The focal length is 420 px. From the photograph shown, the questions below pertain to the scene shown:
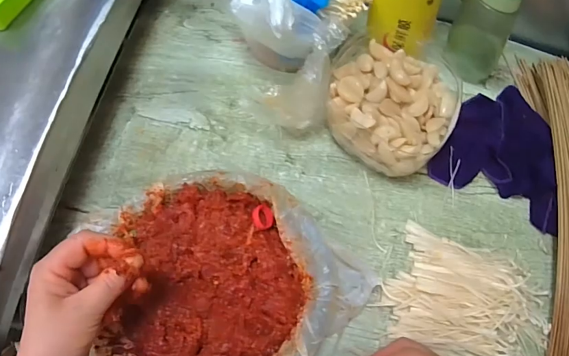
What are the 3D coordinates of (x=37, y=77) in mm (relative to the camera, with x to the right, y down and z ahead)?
(-258, -113, 386)

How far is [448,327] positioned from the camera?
15.19 inches

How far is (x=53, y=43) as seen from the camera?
41.4 centimetres

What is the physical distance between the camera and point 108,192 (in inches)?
17.74

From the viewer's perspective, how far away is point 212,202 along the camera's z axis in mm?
383

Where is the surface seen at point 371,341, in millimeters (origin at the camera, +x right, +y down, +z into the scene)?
(94, 159, 395)

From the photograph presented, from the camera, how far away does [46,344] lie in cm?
23.9

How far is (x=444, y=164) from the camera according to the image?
0.47 meters

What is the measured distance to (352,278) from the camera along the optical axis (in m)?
0.41

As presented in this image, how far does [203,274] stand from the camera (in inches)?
14.56

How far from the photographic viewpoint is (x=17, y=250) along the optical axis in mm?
323

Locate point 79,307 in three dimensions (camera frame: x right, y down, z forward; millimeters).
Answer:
(-137, 90, 255)
